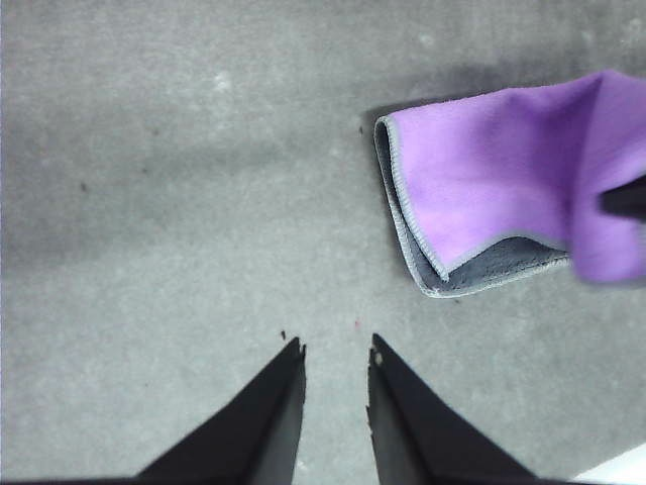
[INFO] depth to the spot at pixel (x=43, y=204): 0.218 meters.
[INFO] Distance (the spot at pixel (x=566, y=462), the spot at pixel (x=362, y=285)): 0.204 meters.
[INFO] nearest pick (the spot at pixel (x=158, y=173), the spot at pixel (x=362, y=285)): The spot at pixel (x=158, y=173).
[INFO] the spot at pixel (x=566, y=462) z distance from camera: 0.326 meters.
[INFO] which nearer the spot at pixel (x=13, y=291) vs the spot at pixel (x=312, y=188): The spot at pixel (x=13, y=291).
[INFO] the spot at pixel (x=392, y=403) depth: 0.093 meters.
